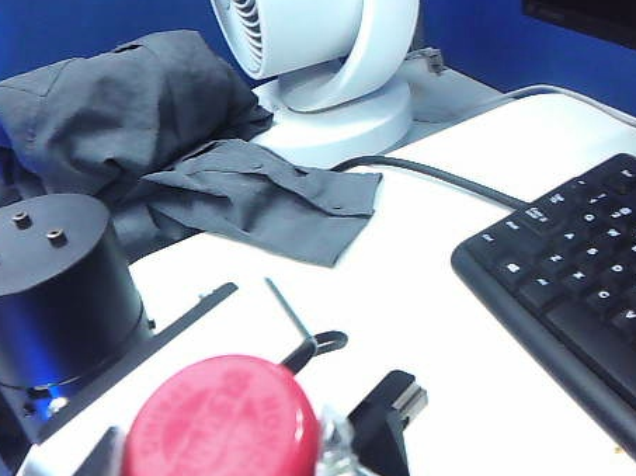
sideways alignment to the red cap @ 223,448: right: 0.1 centimetres
